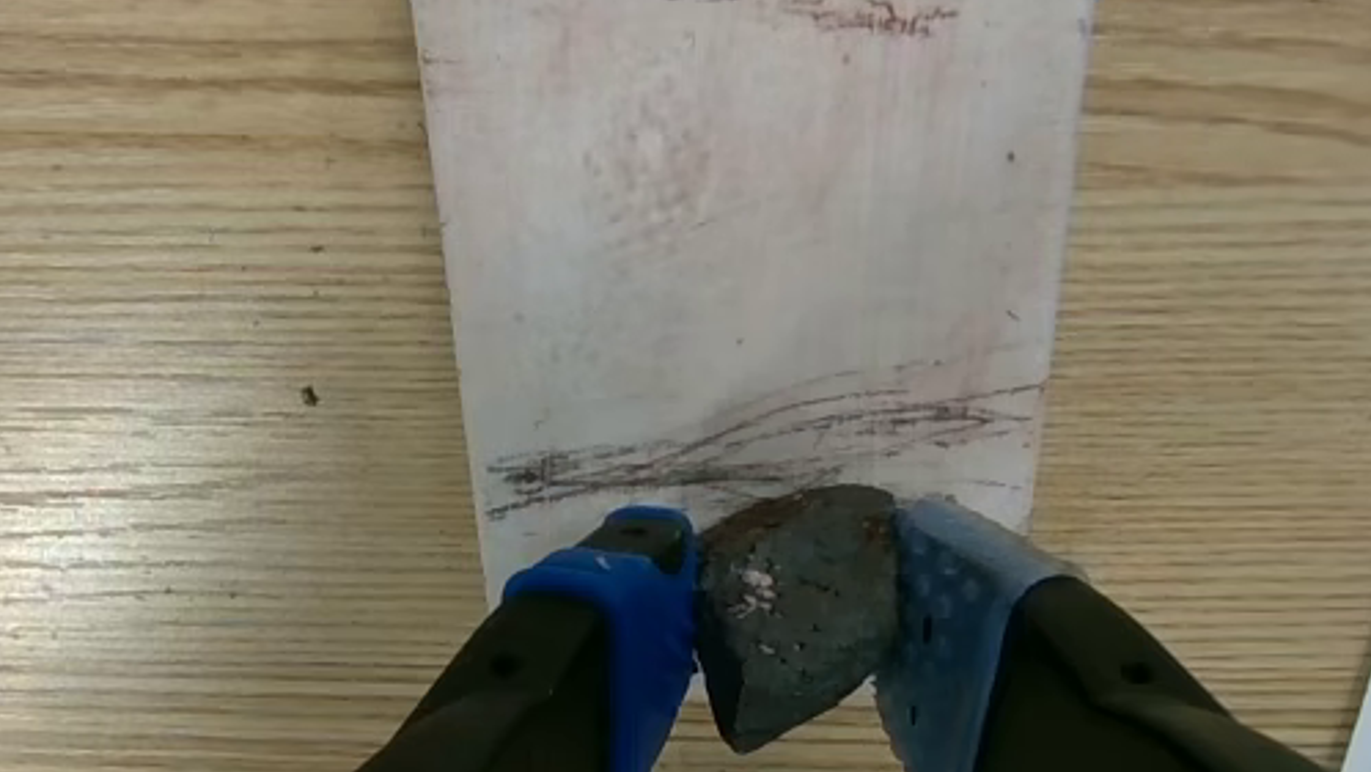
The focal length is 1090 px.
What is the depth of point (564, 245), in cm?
10.6
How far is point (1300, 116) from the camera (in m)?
0.11
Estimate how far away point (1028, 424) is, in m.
0.11
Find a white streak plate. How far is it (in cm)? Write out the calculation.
Pixel: (710, 201)
Edges: (443, 229), (1064, 229)
Span in pixels = 1064 − 443 = 621 px
Real span ≈ 6.0 cm
Depth = focal length × real span / span in pixels = 1090 × 6.0 / 621 = 10.5 cm
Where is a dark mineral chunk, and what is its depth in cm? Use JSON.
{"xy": [798, 592], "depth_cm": 12.6}
